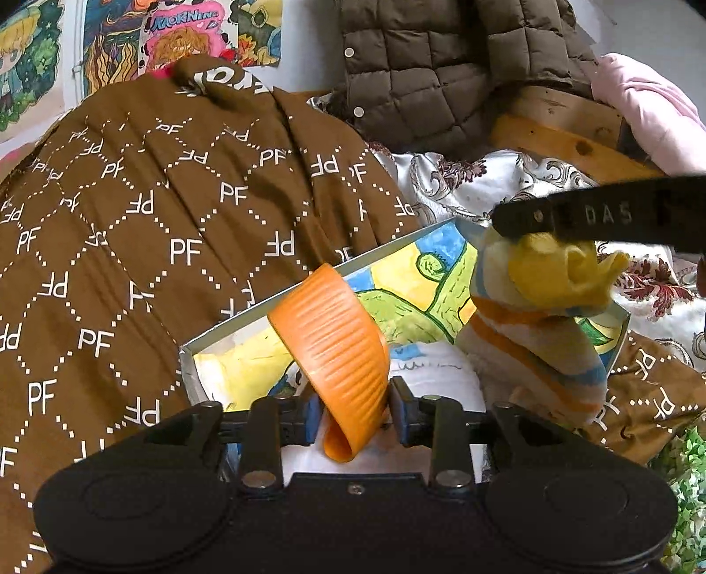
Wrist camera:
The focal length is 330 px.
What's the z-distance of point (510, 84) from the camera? roughly 40.7 centimetres
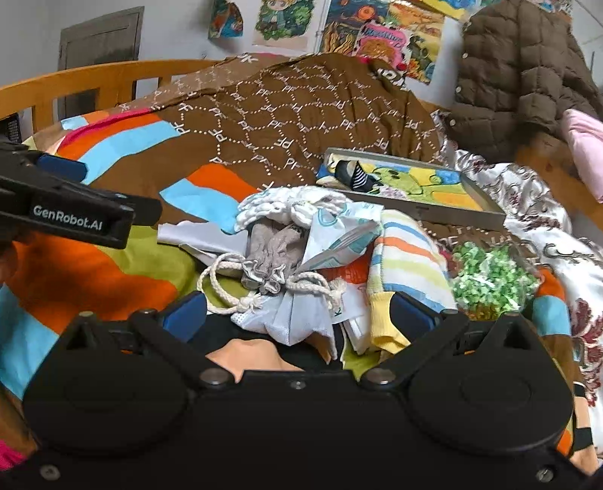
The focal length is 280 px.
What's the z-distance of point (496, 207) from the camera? roughly 45.1 centimetres
